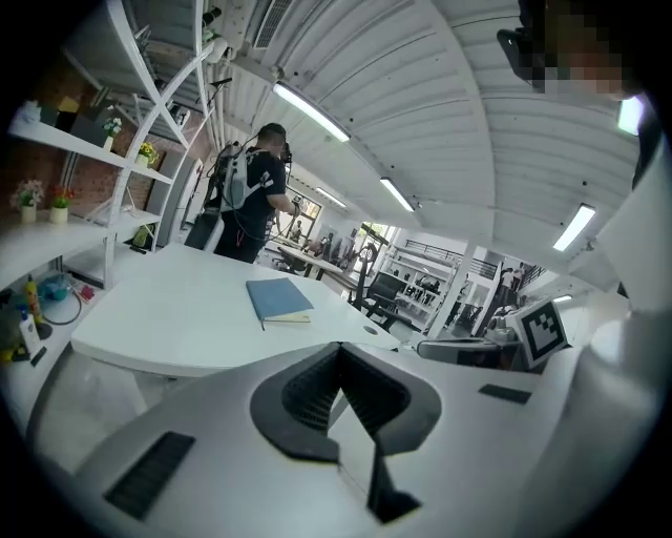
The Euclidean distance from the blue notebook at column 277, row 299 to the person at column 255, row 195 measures 30.8 inches.
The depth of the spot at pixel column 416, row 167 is 91.9 inches.
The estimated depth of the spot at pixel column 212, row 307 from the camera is 11.5 inches.
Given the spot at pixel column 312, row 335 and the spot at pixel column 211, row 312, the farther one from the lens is the spot at pixel column 312, row 335.
